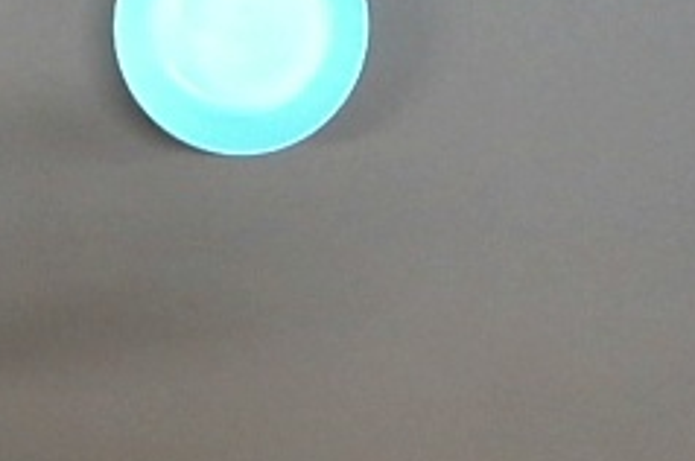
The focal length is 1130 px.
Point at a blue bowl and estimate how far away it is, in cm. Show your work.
Position in the image: (243, 18)
Opposite edges: (115, 26), (366, 26)
Span in the image = 366 - 115 = 251 px
Real span ≈ 12.3 cm
Distance from the camera = focal length × real span / span in the image = 1130 × 12.3 / 251 = 55.4 cm
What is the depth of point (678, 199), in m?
0.603
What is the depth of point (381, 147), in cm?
59.8
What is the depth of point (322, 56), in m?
0.574
